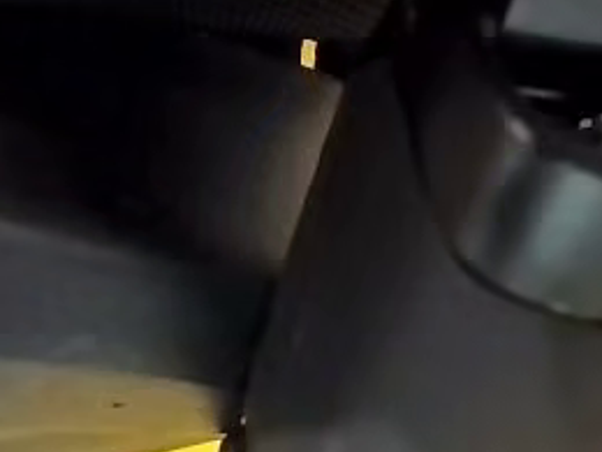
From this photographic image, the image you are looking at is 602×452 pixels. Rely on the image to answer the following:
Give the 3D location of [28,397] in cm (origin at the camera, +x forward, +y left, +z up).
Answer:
(9.6, 3.8, -2.4)

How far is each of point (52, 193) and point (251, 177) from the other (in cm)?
2.5

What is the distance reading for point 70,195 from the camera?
0.08 meters

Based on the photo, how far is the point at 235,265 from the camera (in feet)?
0.28

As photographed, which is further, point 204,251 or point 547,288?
point 204,251

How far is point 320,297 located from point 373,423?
0.01 metres

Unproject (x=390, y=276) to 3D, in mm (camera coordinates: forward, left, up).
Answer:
(67, -8, -5)

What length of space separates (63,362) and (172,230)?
0.075 feet

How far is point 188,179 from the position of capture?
0.09m

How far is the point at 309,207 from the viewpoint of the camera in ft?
0.26

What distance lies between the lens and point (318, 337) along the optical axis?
0.08 meters

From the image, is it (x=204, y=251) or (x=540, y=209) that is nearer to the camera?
(x=540, y=209)

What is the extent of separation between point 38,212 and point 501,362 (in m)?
0.05

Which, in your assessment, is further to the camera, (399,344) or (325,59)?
(325,59)

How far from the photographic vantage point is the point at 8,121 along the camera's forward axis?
87 millimetres

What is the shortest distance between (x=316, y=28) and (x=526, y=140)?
0.03 meters

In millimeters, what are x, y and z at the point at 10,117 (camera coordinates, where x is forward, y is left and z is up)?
(87, 38, 14)

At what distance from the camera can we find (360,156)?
0.07m

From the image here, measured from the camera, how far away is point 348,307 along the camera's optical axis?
71mm

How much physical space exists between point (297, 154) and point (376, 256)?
0.03 m

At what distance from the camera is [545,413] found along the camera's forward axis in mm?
69
